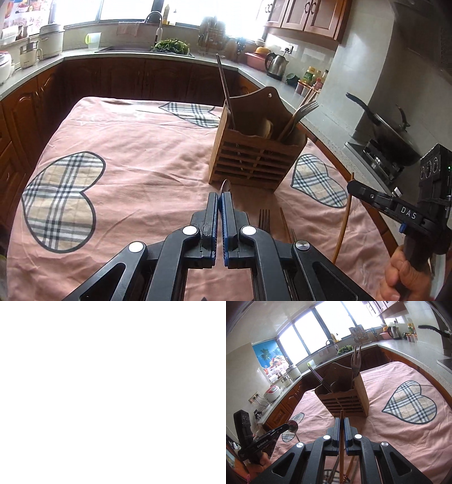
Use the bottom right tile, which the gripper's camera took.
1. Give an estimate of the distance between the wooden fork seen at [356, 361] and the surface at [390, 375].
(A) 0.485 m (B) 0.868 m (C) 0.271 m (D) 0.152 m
C
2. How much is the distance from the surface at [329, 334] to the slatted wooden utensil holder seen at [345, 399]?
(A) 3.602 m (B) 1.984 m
B
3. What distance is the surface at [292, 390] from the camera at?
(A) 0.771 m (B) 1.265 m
B
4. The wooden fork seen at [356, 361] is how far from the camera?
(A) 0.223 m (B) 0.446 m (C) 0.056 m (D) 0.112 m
A
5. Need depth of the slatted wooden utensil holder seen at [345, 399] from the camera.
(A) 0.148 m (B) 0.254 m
B
